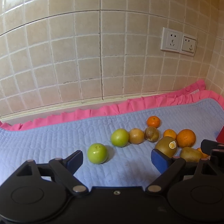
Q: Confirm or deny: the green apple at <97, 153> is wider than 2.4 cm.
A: Yep
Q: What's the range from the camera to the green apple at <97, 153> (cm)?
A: 27 cm
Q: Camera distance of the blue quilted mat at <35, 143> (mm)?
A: 305 mm
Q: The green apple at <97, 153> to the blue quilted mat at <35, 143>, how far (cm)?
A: 19 cm
